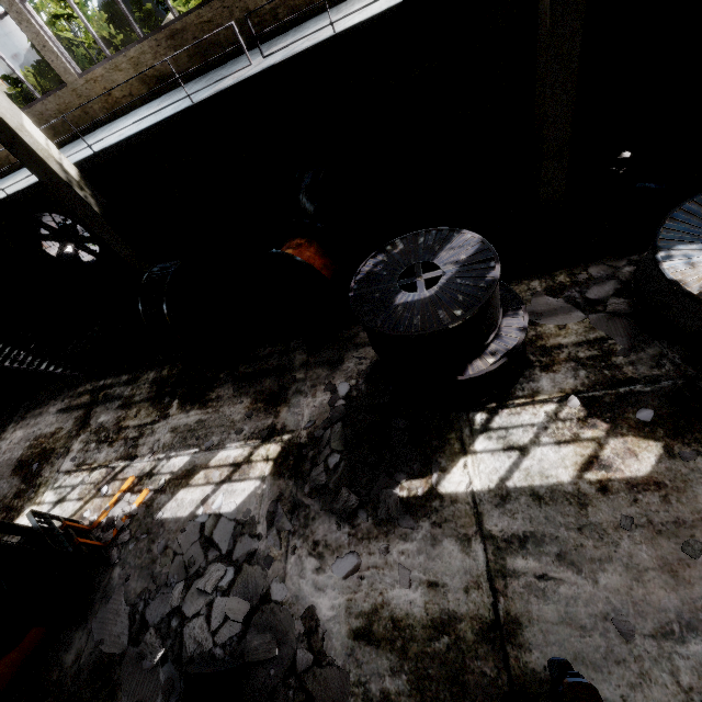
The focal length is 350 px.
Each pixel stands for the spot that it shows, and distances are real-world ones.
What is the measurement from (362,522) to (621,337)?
469 centimetres

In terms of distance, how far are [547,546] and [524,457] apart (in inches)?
41.7

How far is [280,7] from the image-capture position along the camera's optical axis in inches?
277

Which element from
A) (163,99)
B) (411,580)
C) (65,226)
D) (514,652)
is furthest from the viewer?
(65,226)

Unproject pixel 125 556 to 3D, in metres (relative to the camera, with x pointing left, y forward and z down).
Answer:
(3.86, 6.01, 3.52)

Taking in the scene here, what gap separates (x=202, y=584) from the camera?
5020mm

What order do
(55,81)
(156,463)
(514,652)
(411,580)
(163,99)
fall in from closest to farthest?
(514,652), (411,580), (156,463), (163,99), (55,81)

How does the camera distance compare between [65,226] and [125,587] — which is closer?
[125,587]

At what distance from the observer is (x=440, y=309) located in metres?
4.43

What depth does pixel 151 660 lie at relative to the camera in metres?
4.83

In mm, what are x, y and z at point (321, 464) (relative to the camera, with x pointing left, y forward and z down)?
(453, 5469, 1769)

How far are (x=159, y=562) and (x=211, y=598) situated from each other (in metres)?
1.45

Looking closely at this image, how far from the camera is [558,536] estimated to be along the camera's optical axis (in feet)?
13.5

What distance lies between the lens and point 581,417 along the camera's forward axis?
478 centimetres

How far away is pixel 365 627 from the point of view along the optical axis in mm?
4250

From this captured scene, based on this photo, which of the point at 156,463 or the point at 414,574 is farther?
the point at 156,463

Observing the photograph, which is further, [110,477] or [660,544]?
[110,477]

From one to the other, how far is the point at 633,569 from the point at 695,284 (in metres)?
3.40

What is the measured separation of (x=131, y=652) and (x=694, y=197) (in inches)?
398

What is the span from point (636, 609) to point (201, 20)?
11720 mm

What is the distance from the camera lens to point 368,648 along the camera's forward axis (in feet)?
13.5

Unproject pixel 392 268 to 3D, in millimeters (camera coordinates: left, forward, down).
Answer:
(-615, 5250, -1239)

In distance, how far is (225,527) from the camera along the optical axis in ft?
18.6
